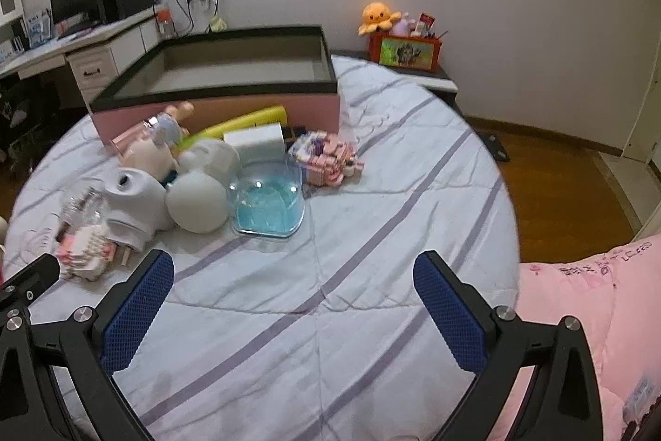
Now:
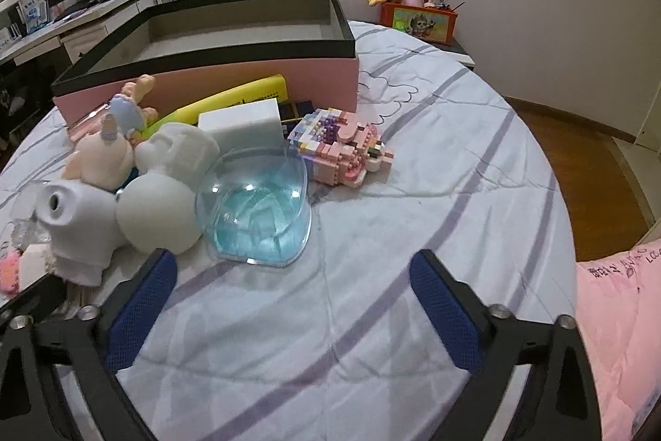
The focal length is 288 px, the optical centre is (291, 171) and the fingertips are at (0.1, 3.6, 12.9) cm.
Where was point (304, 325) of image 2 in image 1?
[301, 274]
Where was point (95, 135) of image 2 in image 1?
[147, 141]
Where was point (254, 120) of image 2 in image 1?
[264, 139]
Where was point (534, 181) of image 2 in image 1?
[479, 183]
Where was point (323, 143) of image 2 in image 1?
[312, 156]
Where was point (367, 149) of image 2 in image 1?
[344, 160]
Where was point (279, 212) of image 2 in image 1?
[282, 203]
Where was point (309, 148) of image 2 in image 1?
[303, 159]
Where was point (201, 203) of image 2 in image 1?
[229, 194]
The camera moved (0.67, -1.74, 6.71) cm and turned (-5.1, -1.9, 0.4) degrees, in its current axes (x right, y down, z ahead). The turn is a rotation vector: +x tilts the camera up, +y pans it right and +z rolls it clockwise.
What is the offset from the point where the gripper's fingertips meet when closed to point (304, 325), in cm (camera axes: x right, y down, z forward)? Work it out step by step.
Same point in image 1: (301, 274)
Lens distortion: too large to triangulate
Estimated depth ≈ 11.2 cm
Right of the camera ≈ 0.6 cm
Down from the camera ≈ 6.6 cm
From the fingertips = (right, down, depth) − fingertips = (0.6, 6.6, 11.2) − (0.1, 3.6, 12.9) = (0.5, 3.0, -1.7) cm
If I closed now, would that point be between the fingertips? no
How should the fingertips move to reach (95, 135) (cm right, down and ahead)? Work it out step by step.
Same point in image 1: (147, 141)
Lens distortion: too large to triangulate
Estimated depth ≈ 13.8 cm
Right of the camera ≈ -11.4 cm
Down from the camera ≈ -2.1 cm
From the fingertips = (right, down, depth) − fingertips = (-11.4, -2.1, 13.8) − (0.1, 3.6, 12.9) = (-11.5, -5.7, 0.9) cm
If I closed now, would that point be between the fingertips? no
